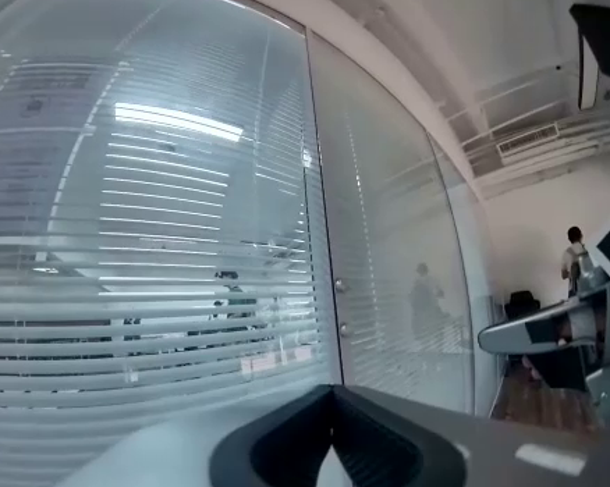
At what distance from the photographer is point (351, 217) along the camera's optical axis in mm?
472

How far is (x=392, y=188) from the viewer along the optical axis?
62.0cm

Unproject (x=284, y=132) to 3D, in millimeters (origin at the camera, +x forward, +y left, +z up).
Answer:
(441, 46, 237)

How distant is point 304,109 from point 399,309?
555 millimetres

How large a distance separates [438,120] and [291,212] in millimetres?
1925

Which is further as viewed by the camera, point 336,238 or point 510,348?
point 336,238

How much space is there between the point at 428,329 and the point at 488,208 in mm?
2378

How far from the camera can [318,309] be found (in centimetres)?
35.3

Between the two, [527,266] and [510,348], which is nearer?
[510,348]

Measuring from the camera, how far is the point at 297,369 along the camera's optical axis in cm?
29.4

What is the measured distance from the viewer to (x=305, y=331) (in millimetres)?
327

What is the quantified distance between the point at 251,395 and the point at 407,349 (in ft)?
1.318

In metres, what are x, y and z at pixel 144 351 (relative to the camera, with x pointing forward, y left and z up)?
(0.199, 0.195, -0.116)

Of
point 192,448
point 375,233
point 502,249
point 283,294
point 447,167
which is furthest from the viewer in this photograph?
point 502,249

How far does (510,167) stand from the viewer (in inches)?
64.45

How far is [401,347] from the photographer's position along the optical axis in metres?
0.439

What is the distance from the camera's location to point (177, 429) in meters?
0.179

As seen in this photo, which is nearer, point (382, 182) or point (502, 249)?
point (382, 182)

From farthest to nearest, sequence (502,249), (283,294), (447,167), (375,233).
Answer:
(502,249) > (447,167) > (375,233) > (283,294)

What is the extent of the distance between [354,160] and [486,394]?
1.469 metres

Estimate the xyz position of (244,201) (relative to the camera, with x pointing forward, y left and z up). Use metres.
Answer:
(0.344, 0.098, 0.070)

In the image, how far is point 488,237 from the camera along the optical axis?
1.666 metres

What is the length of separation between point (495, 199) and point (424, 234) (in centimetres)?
222.8
